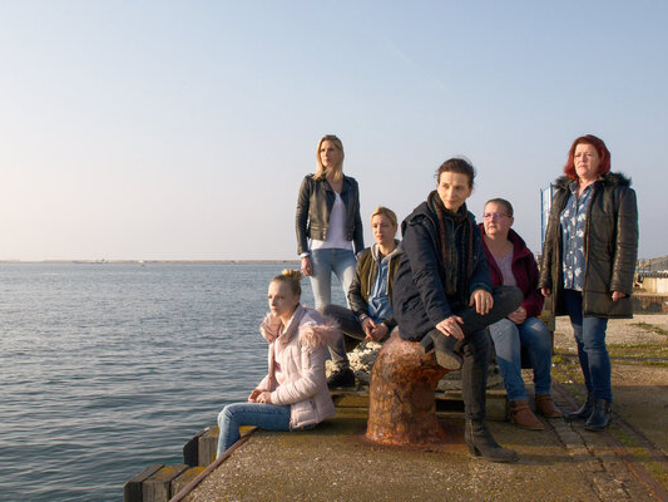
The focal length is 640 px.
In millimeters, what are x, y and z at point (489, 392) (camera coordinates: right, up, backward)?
(1244, -1129, -5059)

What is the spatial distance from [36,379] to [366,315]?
14.0m

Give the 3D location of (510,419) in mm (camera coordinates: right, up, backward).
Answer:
(1422, -1357, -5082)

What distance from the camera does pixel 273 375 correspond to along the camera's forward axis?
15.9ft

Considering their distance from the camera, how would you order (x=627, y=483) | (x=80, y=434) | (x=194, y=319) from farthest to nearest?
(x=194, y=319) → (x=80, y=434) → (x=627, y=483)

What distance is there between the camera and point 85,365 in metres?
19.2

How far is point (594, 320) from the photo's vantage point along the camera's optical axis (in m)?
4.98

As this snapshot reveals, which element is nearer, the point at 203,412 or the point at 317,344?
the point at 317,344

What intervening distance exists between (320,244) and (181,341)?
65.7ft

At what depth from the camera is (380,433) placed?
444 cm

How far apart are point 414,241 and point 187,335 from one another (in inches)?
959

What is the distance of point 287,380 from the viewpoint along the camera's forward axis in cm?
471

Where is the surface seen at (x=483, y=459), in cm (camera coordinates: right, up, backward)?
(96, -134, -405)

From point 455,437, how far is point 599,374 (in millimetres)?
1312

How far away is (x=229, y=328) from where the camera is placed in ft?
99.6

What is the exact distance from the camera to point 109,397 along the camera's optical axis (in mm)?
14415

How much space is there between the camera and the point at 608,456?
4.14 m

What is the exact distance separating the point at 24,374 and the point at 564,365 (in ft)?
49.3

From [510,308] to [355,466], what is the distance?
1418mm

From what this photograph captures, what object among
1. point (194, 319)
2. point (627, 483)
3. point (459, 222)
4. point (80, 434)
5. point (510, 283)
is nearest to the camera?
point (627, 483)

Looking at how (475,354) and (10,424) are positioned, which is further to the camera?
(10,424)

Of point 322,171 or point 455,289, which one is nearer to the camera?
point 455,289

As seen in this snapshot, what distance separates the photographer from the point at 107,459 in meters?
9.86
